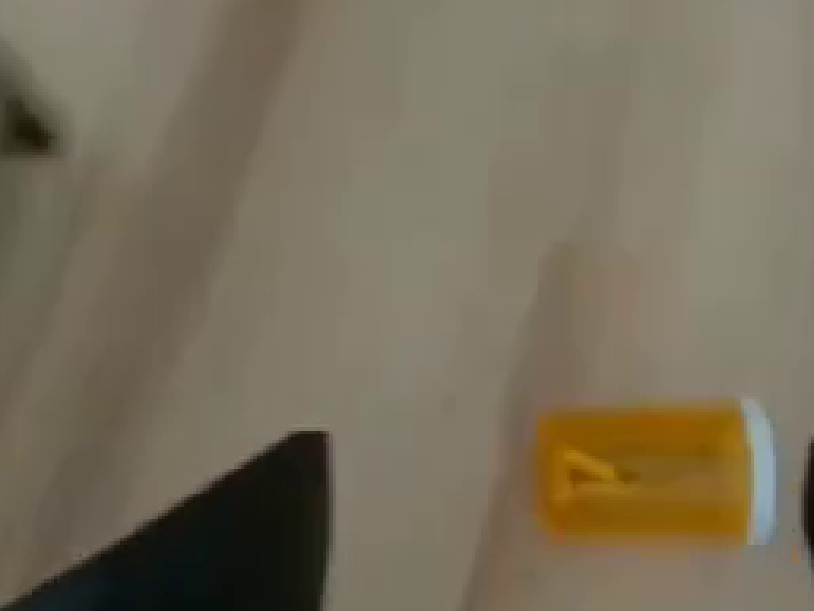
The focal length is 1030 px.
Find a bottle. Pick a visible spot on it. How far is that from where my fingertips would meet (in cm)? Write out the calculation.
Where the fingertips would meet: at (590, 492), depth ≈ 11.0 cm
Bottle: at (654, 473), depth ≈ 30.9 cm
Forward = object depth − fingertip depth = 30.9 − 11.0 = 19.9 cm
Right of the fingertips ≈ 3.8 cm
Down from the fingertips ≈ 2.9 cm
Distance = √(forward² + right² + down²) = √(19.9² + 3.8² + 2.9²) = 20.5 cm
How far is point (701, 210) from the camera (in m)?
0.364
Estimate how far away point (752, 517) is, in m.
0.303
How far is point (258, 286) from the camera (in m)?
0.350
